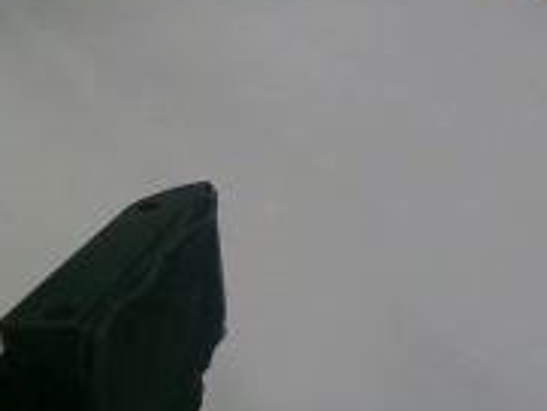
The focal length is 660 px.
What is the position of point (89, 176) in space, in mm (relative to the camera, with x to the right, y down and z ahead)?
(-62, -10, 248)

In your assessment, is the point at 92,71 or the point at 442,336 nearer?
the point at 442,336

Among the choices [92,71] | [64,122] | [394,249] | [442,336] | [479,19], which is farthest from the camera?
[479,19]

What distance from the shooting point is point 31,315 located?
0.225ft

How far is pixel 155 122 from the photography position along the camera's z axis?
27.5 centimetres

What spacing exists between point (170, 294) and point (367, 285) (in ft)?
0.492

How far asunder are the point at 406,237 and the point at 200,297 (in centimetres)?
16.4

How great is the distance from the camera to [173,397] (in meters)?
0.083

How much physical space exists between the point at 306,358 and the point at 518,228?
11.0cm

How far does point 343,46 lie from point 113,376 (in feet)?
0.971

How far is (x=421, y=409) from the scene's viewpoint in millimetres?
192

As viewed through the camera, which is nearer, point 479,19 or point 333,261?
point 333,261

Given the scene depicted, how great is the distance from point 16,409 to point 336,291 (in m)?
0.160

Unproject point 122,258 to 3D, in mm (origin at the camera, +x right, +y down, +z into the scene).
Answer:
(-16, 6, 78)

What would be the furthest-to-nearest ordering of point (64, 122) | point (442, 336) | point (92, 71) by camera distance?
point (92, 71), point (64, 122), point (442, 336)

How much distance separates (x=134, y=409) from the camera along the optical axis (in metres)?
0.073

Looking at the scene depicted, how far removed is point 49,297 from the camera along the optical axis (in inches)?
2.83

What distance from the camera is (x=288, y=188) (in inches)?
10.06

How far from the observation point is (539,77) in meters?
0.354

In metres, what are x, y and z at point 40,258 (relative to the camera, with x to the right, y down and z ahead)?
(-0.068, 0.016, 0.219)

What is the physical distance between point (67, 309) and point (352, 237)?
178 mm

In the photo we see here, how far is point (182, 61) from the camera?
12.23 inches
